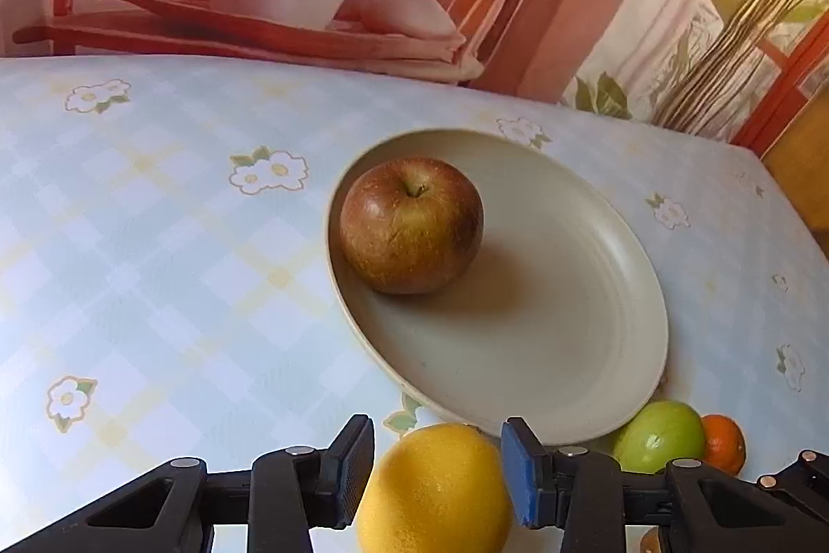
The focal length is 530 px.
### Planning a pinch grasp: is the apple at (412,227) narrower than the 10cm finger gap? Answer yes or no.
Yes

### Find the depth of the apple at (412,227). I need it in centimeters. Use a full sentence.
The estimated depth of the apple at (412,227) from the camera is 20.9cm.

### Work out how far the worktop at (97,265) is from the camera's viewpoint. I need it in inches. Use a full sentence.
In this image, the depth of the worktop at (97,265) is roughly 7.8in.

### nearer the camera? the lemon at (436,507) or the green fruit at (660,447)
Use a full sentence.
The nearer to the camera, of the lemon at (436,507) and the green fruit at (660,447), is the lemon.

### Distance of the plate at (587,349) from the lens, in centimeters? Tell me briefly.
The plate at (587,349) appears at a camera distance of 25.7cm.

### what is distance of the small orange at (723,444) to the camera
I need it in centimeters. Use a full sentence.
In camera coordinates, the small orange at (723,444) has a depth of 21.8cm.

